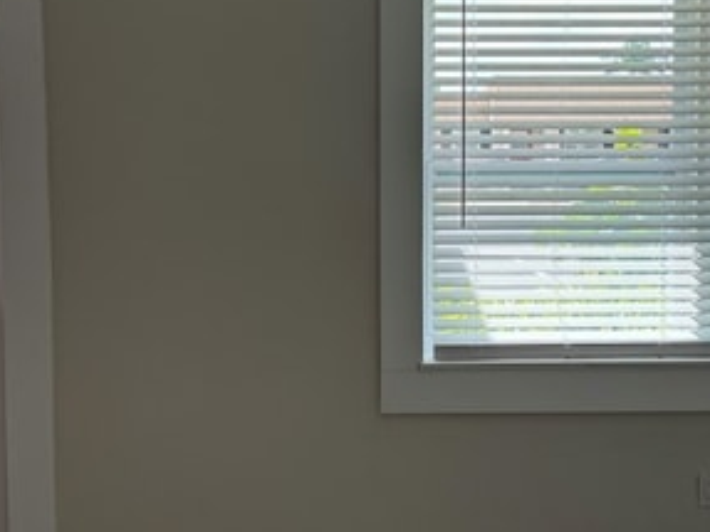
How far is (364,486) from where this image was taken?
2997 millimetres

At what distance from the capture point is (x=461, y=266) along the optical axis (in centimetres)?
292

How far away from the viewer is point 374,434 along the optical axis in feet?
9.75

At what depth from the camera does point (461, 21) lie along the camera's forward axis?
9.22 ft

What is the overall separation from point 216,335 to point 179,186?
1.51ft

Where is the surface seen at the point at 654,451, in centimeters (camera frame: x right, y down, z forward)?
(94, 58, 298)

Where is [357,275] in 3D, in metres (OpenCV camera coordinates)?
(0.01, 0.03, 2.90)

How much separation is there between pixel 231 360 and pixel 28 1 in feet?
3.96

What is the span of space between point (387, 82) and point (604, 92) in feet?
2.17

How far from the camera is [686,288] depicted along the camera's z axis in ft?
9.57

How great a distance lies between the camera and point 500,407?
2948 mm

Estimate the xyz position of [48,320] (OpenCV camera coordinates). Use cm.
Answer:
(-91, 16, 290)

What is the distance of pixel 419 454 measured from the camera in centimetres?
298

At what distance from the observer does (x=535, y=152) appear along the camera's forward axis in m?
2.86

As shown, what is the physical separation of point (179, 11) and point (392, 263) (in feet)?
3.21

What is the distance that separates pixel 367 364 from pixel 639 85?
119 cm

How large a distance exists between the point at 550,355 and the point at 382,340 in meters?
0.52

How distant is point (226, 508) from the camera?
9.85 ft
